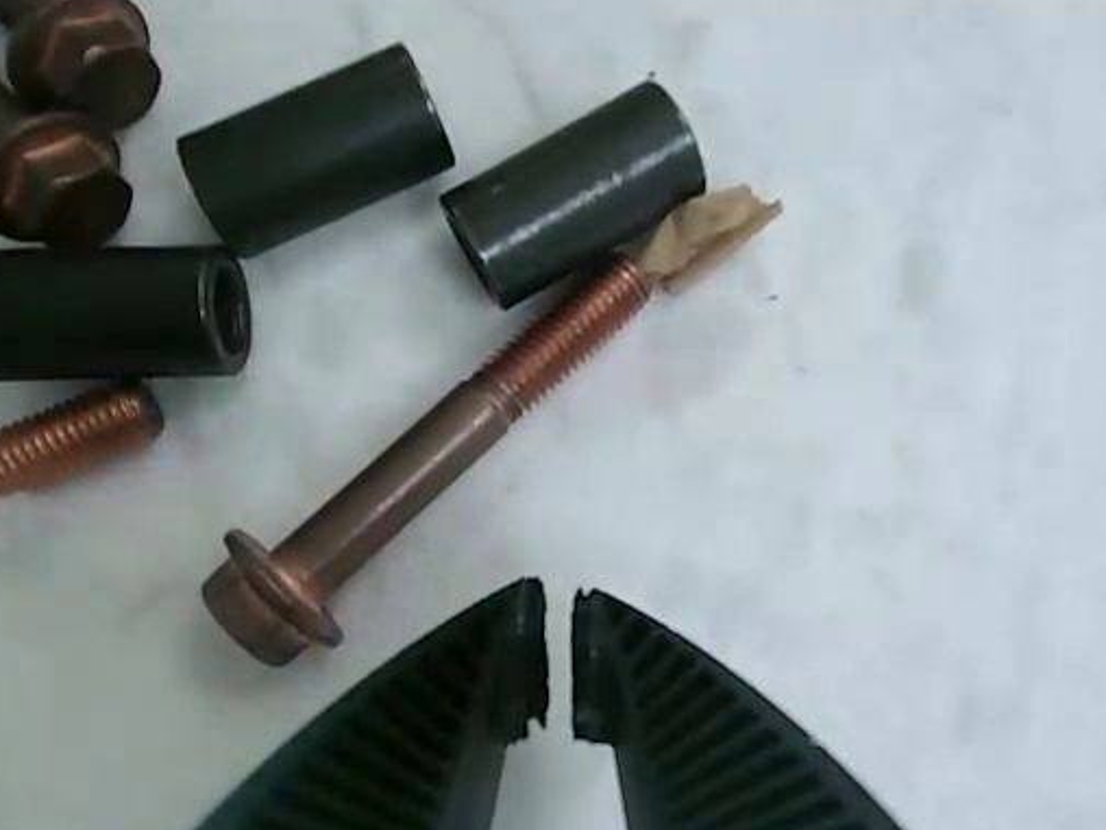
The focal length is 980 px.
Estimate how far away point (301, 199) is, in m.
0.138
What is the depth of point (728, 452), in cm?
15.0
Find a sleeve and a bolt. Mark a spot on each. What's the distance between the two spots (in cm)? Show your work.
Sleeve: pixel (571, 188), depth ≈ 13.6 cm
Bolt: pixel (427, 462), depth ≈ 13.7 cm
Offset in the image plane ≈ 4.3 cm
Depth offset = 13.7 - 13.6 = 0.1 cm
Distance = sqrt(offset in the image plane^2 + depth offset^2) = sqrt(4.3^2 + 0.1^2) = 4.3 cm
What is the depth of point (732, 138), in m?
0.156
